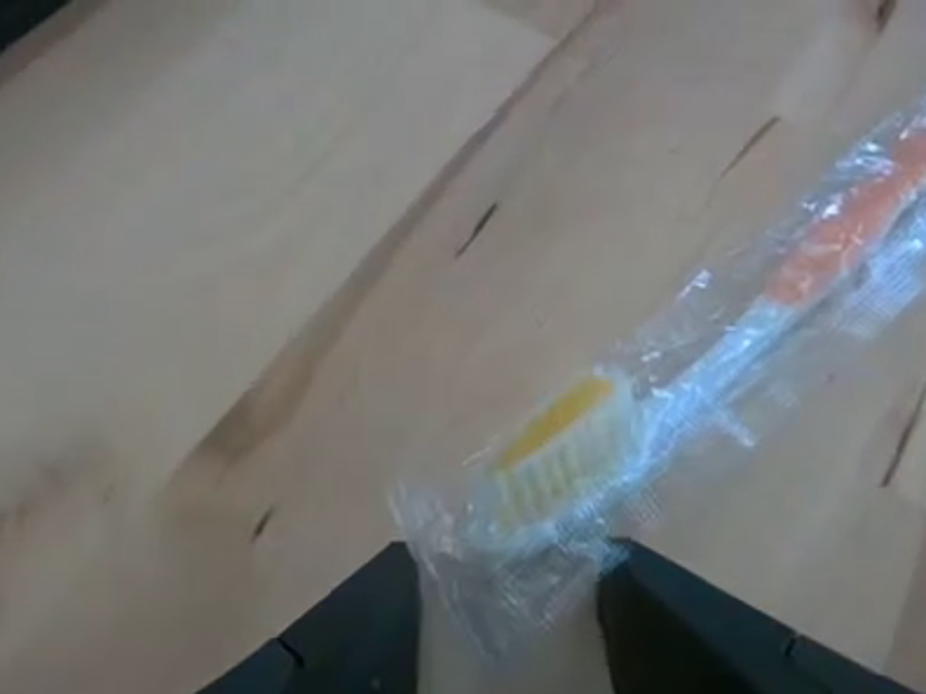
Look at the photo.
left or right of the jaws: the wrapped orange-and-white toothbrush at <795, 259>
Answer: Right.
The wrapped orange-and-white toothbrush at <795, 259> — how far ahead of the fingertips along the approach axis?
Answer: 3.3cm.
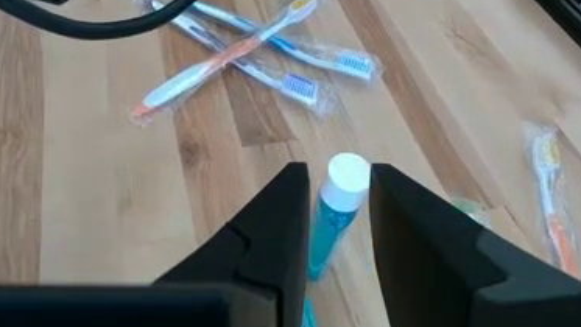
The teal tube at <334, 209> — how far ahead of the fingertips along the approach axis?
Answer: 12.0cm.
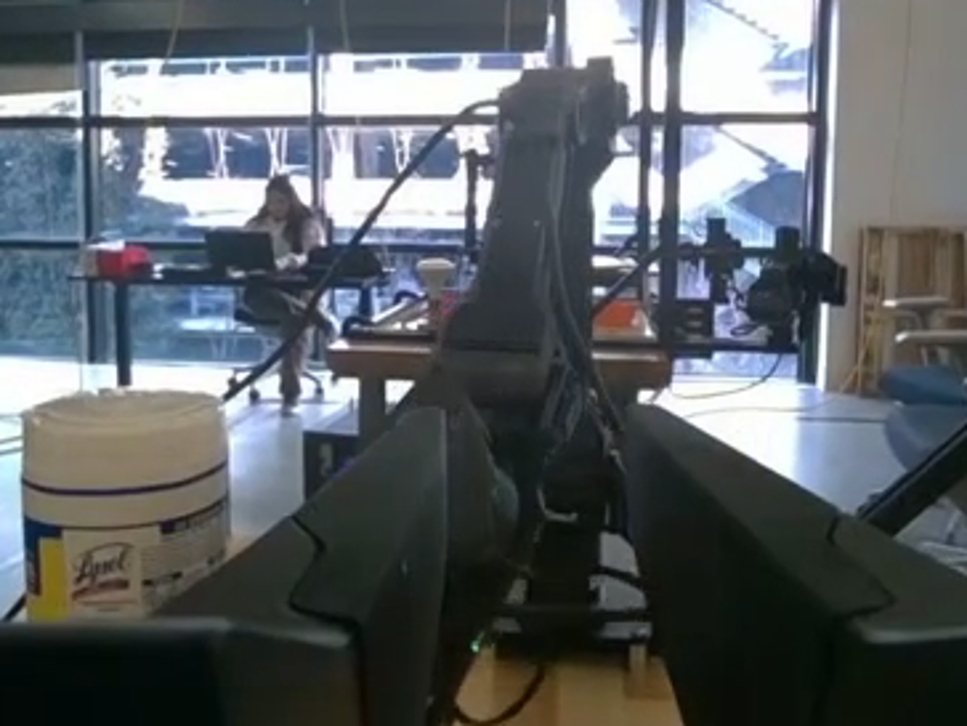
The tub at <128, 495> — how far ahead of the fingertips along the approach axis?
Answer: 26.8cm.
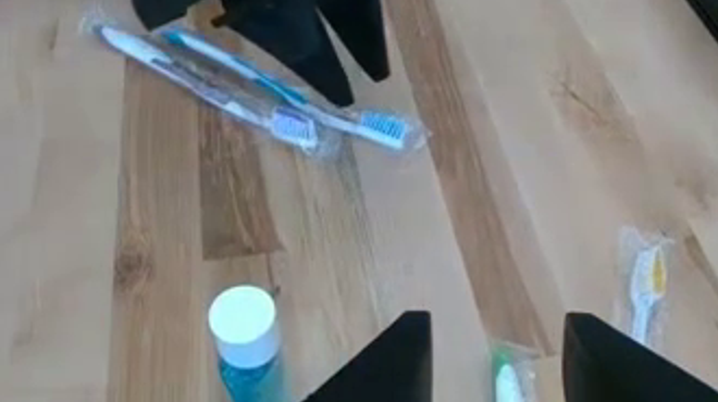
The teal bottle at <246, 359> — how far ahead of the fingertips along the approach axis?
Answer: 11.6cm.
